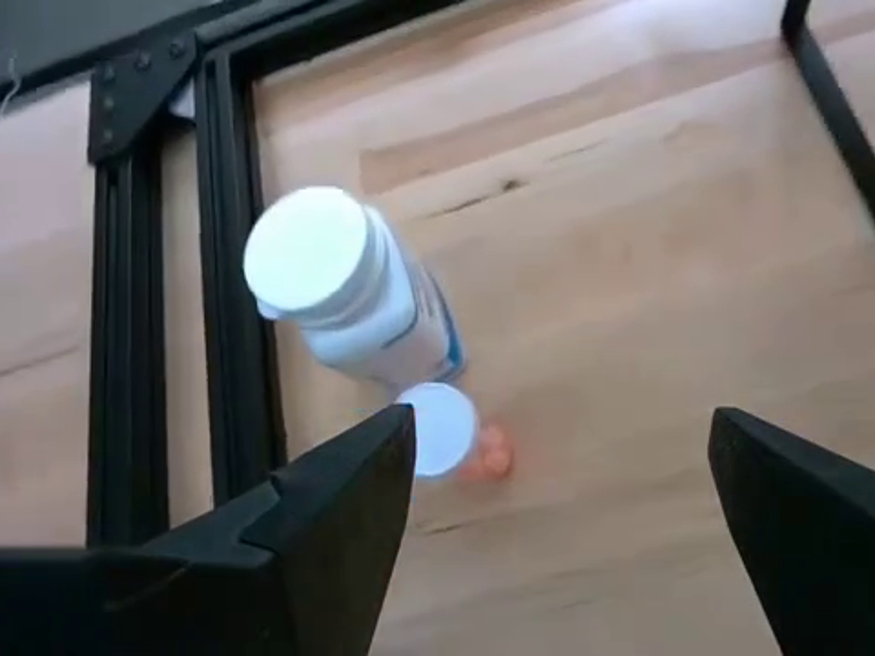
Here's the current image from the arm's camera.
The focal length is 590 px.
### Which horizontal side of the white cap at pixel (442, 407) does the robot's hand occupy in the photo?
right

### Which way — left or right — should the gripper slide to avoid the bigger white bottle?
right

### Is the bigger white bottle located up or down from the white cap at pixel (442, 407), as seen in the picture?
up

